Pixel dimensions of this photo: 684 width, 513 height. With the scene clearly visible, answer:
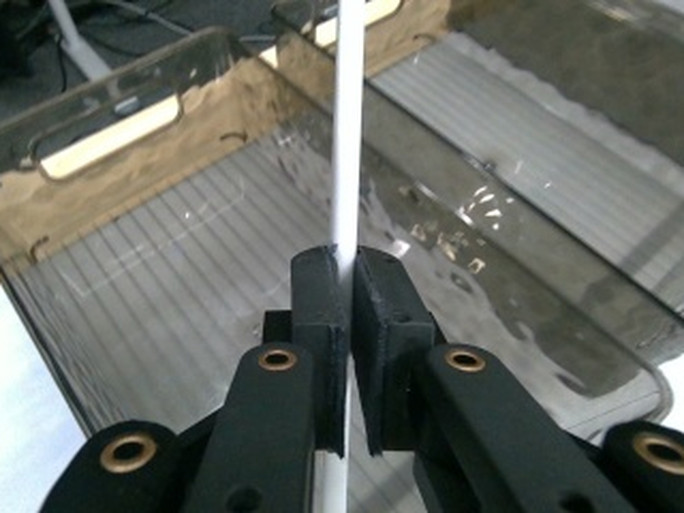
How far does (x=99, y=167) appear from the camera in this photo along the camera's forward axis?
0.250 m

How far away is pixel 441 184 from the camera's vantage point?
230 mm

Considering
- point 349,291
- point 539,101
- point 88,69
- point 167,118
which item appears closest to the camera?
point 349,291

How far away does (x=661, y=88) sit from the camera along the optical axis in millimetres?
283

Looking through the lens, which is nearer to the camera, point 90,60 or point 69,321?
point 69,321

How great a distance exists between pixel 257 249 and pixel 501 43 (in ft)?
0.781

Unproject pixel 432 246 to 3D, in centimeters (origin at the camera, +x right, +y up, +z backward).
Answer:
(4.1, 0.4, -21.5)

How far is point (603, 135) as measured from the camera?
323 millimetres

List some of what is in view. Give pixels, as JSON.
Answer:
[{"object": "white chopstick", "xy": [345, 137]}]

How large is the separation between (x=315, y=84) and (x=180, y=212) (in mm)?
109

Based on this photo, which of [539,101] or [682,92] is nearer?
[682,92]

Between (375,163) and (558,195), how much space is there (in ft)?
0.485

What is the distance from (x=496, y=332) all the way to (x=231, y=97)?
7.97 inches

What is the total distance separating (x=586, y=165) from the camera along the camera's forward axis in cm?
31.3

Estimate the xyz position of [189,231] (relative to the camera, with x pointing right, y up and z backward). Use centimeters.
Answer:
(-9.0, 1.4, -26.6)

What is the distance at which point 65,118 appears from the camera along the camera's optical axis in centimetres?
22.1

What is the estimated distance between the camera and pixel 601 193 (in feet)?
0.990

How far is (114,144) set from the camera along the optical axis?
24.7cm
